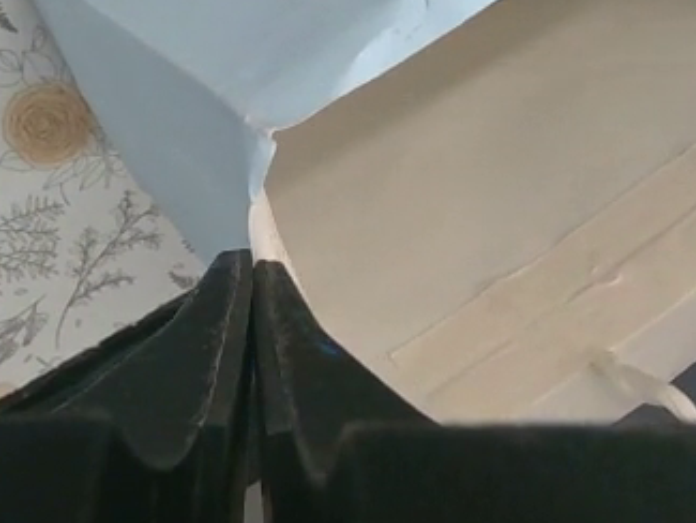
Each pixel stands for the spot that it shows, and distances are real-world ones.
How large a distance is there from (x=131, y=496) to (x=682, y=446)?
24 mm

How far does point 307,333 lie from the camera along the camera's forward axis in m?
0.104

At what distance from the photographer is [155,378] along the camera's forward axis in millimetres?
89

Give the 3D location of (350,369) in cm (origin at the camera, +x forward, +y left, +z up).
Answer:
(9.4, 0.0, -1.2)

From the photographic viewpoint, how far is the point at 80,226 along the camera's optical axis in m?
0.401

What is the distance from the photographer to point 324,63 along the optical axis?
0.141m

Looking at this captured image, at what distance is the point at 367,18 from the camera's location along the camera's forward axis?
147 millimetres

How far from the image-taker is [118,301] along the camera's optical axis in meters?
0.425

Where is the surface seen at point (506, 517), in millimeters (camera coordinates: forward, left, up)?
(33, -6, -9)

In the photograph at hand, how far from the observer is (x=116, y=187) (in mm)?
403

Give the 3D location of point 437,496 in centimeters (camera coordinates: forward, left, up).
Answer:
(3.3, -0.3, -0.9)

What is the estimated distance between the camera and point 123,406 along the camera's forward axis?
80mm

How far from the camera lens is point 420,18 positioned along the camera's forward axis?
14.6 cm
